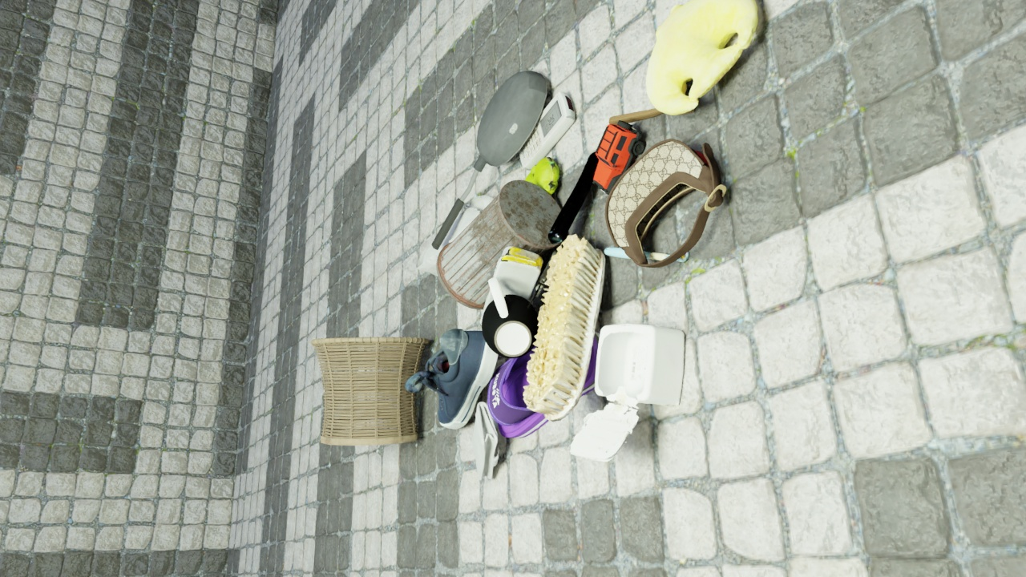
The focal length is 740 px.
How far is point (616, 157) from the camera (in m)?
0.999
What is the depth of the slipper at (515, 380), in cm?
107.9
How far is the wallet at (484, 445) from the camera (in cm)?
118.0
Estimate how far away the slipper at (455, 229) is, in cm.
134.9
